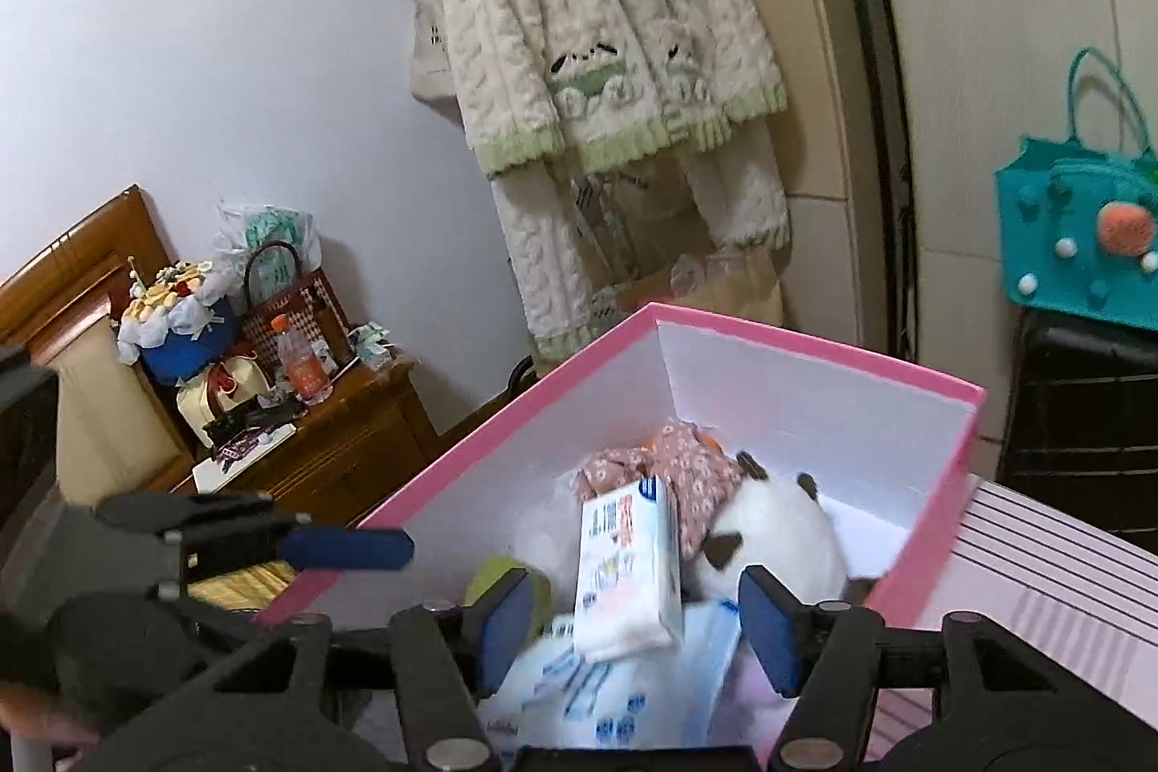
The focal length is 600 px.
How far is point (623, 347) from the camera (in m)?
0.350
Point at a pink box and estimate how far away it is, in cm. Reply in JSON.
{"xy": [885, 431], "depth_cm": 28.6}
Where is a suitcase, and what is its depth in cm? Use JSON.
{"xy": [1117, 417], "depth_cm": 61.5}
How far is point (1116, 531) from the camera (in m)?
0.701
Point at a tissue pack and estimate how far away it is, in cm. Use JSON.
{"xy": [626, 584], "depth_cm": 23.9}
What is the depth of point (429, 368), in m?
1.476
